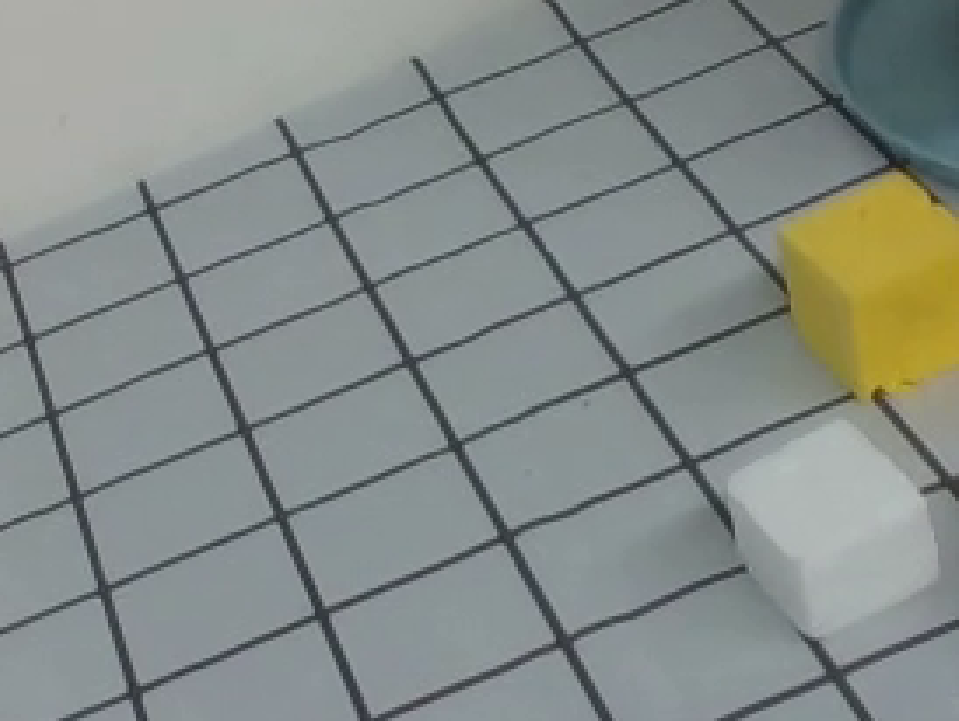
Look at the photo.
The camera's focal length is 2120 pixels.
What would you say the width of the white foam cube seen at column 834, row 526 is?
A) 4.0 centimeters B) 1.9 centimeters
A

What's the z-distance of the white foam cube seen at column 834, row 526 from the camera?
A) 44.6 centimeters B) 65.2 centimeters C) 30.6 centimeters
A

